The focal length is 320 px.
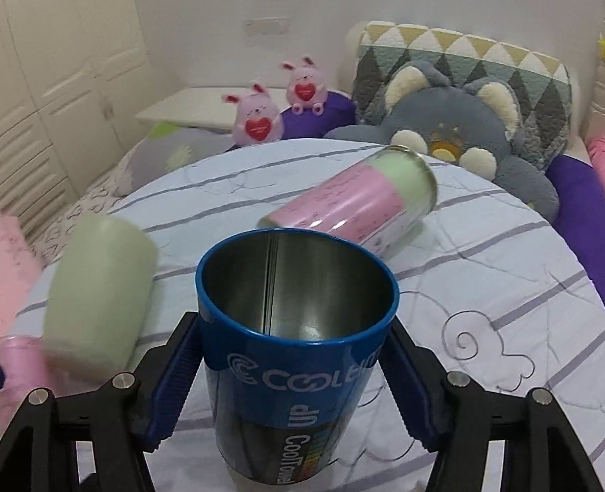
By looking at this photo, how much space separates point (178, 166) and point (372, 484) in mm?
1038

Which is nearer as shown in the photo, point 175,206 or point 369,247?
point 369,247

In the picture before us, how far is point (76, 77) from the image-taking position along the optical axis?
1175mm

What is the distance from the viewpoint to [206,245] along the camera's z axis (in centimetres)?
26.4

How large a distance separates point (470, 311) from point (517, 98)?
753mm

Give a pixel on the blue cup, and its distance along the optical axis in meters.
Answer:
(294,348), 0.074 meters

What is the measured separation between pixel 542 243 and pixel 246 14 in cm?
135.4

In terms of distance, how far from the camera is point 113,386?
2.66 inches

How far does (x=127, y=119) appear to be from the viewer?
1566mm

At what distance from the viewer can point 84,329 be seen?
14.8cm

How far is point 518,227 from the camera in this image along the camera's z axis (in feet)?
0.79

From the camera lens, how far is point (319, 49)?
1035mm

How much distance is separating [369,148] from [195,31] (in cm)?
141.1

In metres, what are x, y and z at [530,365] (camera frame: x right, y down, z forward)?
(0.150, 0.079, 0.155)

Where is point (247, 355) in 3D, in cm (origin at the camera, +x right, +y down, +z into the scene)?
(-1.4, 2.9, 7.9)

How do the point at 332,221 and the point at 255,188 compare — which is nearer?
the point at 332,221

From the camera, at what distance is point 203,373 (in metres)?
0.18

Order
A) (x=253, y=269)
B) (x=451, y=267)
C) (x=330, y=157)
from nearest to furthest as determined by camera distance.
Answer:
(x=253, y=269)
(x=451, y=267)
(x=330, y=157)
